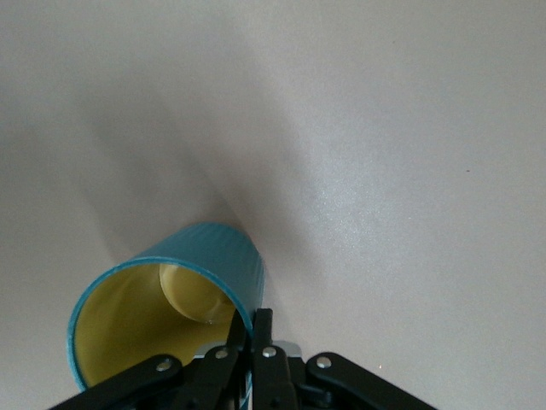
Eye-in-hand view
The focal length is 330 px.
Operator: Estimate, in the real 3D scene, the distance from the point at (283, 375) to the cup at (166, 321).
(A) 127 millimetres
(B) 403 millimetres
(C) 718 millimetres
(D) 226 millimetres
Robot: (A) 127 millimetres
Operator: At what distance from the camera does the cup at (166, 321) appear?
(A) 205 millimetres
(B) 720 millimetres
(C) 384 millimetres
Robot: (A) 205 millimetres
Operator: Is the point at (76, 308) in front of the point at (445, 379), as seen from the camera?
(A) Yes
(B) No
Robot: (A) Yes
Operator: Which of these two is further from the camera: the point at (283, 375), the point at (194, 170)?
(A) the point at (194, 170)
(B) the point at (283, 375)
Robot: (A) the point at (194, 170)
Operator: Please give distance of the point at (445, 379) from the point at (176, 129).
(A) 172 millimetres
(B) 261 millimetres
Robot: (B) 261 millimetres
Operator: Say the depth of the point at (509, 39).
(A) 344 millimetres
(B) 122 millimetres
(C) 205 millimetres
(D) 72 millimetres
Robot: (C) 205 millimetres
